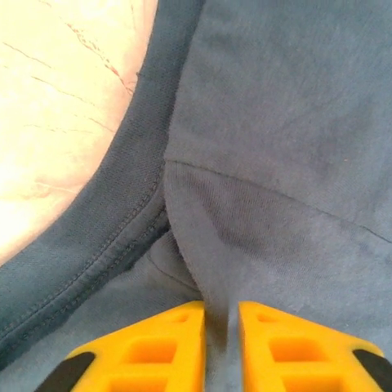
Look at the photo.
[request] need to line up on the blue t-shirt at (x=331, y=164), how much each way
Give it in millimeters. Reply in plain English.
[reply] For the TCP to aim directly at the blue t-shirt at (x=331, y=164), the required in-plane correction is 38 millimeters right and 34 millimeters up.
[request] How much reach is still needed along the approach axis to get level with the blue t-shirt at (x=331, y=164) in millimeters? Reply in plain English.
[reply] The forward offset of the blue t-shirt at (x=331, y=164) from the gripper's fingertips along the tool axis is 38 millimeters.
